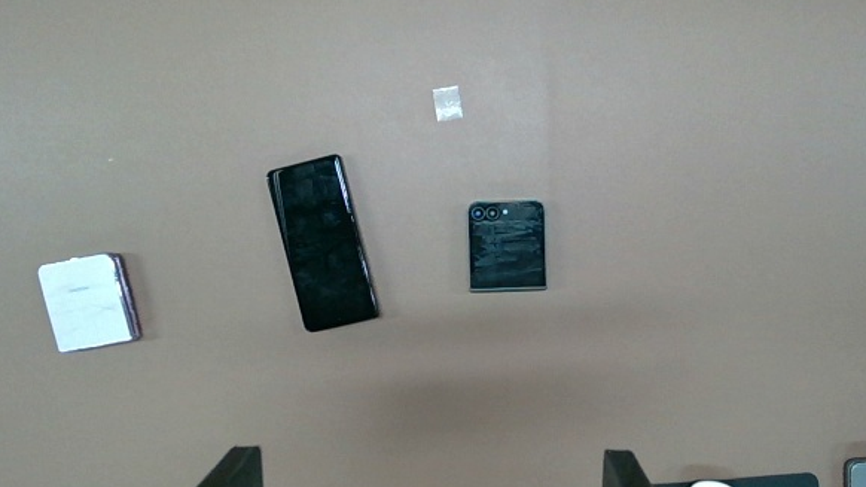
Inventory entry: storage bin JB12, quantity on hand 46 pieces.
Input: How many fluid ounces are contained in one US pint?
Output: One US pint contains 16 US fluid ounces.
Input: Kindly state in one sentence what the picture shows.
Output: The picture shows several phone-like devices lying apart on a plain surface, viewed from above a gripper.
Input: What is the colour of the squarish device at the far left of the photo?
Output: Mostly white
Input: Along the approach vector, what's the offset from the TCP to the slab seen at (325, 243)? Reply in plain English.
Output: The slab seen at (325, 243): 37.9 cm.
Input: From the jaws, how far left or right is the slab seen at (325, 243)? Reply in plain English.
Output: Close to 12.6 cm left.
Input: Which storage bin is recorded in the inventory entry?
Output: The recorded storage bin is JB12.
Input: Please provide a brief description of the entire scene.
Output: Several flat devices resembling mobile phones, some dark and one white, are spread out on a plain beige surface. A small shiny piece that looks like tape lies above them. Dark gripper tips and parts of other objects are visible along the bottom edge.
